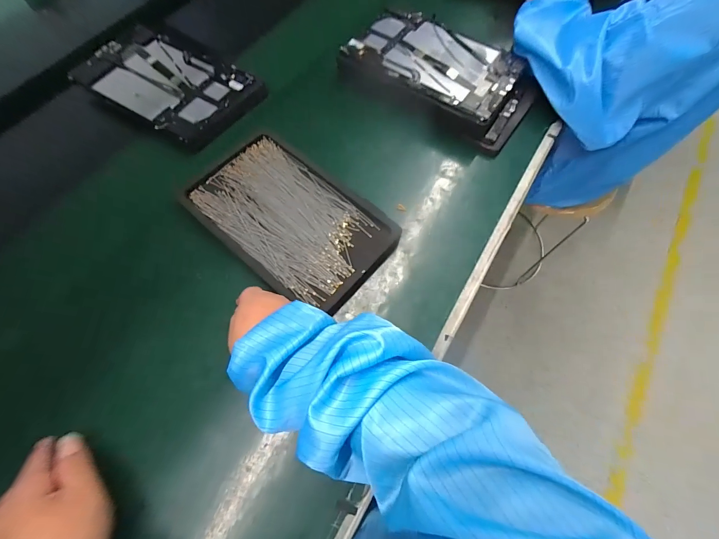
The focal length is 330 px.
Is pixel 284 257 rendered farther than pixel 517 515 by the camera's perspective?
Yes

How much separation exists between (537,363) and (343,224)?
959mm

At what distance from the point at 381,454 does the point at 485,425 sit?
64 millimetres

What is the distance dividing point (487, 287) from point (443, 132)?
2.525 feet

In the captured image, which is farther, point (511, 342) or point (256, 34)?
point (511, 342)

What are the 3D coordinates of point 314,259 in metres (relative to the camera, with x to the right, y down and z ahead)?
(-0.052, -0.012, 0.381)

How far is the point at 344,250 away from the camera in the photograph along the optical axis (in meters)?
0.389

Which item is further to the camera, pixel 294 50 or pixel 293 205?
pixel 294 50

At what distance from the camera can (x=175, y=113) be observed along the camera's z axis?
0.460 meters

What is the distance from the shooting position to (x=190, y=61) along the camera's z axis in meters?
0.502

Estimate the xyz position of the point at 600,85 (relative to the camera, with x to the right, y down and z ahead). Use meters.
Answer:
(0.317, -0.242, 0.434)

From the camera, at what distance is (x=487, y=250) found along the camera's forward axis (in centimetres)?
40.7

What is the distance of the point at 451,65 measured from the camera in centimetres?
47.6

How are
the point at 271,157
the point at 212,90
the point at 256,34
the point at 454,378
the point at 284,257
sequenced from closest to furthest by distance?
the point at 454,378 → the point at 284,257 → the point at 271,157 → the point at 212,90 → the point at 256,34

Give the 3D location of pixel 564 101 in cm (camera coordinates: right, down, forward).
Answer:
(28.4, -23.3, 45.7)

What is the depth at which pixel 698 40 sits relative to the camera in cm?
40.6

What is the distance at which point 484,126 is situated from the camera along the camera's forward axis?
1.484 ft

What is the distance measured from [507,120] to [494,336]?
790 millimetres

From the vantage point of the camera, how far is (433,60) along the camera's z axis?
18.92 inches

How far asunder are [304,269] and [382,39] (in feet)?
1.233

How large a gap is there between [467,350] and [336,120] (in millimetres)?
816

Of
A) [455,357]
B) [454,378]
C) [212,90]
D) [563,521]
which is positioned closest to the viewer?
[563,521]

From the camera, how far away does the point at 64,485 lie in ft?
0.880
